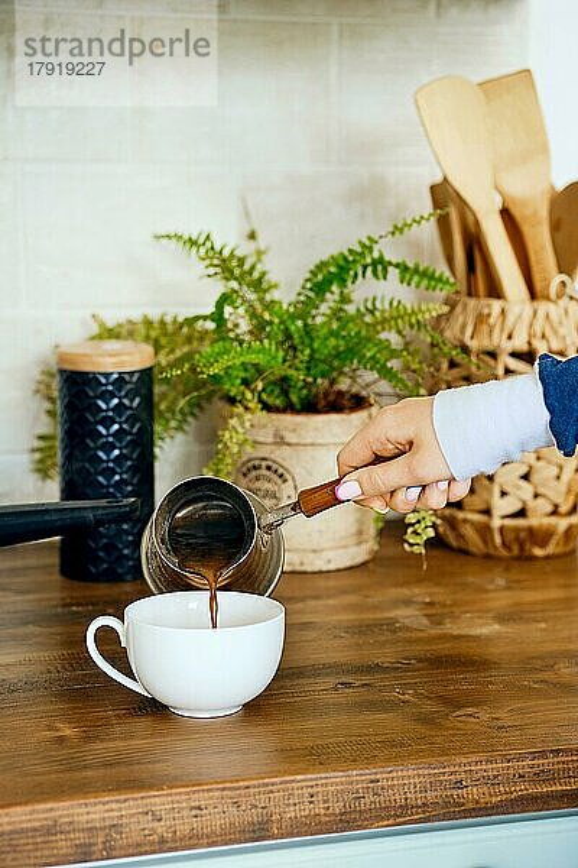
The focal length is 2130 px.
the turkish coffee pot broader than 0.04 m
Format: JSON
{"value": true}
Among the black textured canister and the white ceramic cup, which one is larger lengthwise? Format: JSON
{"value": "black textured canister"}
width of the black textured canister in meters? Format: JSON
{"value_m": 0.07}
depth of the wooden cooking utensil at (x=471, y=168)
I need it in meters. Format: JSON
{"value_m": 1.73}
